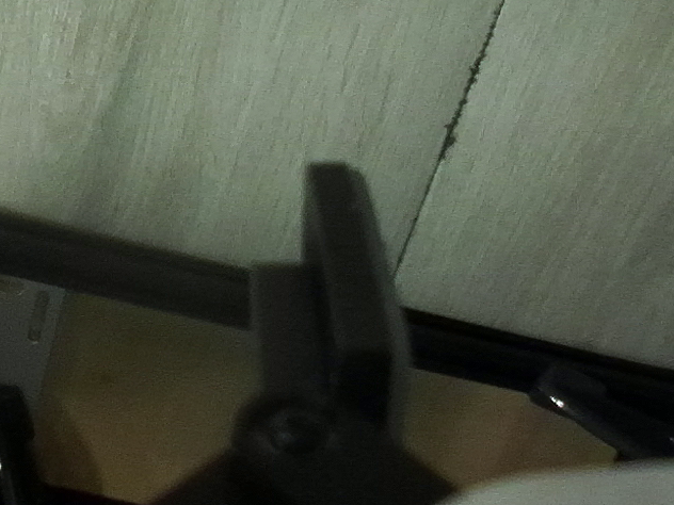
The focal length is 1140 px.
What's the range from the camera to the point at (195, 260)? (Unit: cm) 53.2 centimeters
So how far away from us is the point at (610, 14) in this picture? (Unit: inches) 19.2 inches
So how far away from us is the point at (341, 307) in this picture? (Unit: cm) 12.1 centimeters
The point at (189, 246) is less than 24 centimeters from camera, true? no
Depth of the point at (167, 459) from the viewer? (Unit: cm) 59.7 centimeters
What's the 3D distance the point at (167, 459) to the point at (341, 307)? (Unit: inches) 19.5 inches
